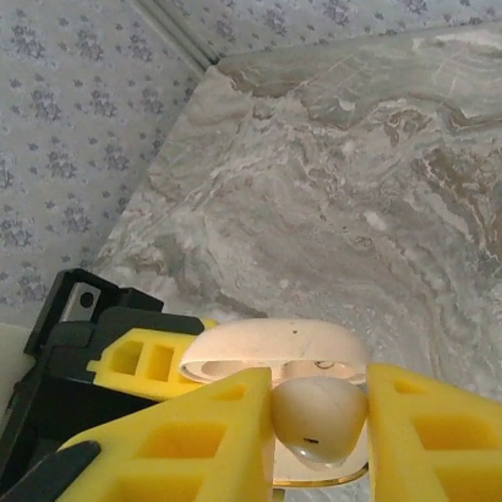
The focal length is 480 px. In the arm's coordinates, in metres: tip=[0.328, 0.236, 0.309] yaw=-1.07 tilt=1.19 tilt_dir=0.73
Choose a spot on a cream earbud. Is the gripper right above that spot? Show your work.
Cream earbud: at (320, 413)
Where the gripper would land: (320, 389)
Error right in the picture ≈ 0.003 m
Error up in the picture ≈ -0.006 m
Picture right, in the arm's axes = (cos(yaw), sin(yaw)) = (cos(-1.07), sin(-1.07)) = (0.480, -0.877)
Picture up, in the arm's axes = (-sin(yaw), cos(yaw)) = (0.877, 0.480)
Move = error right · picture right + error up · picture up = 0.003 · (0.480, -0.877) + (-0.006) · (0.877, 0.480) = (-0.004, -0.006) m
New position = tip + move = (0.328, 0.236) + (-0.004, -0.006) = (0.324, 0.230) m
Length of the move = √((-0.004)² + (-0.006)²) = 0.007 m
Lined up (within 0.02 m)? 0.007 < 0.02, so yes
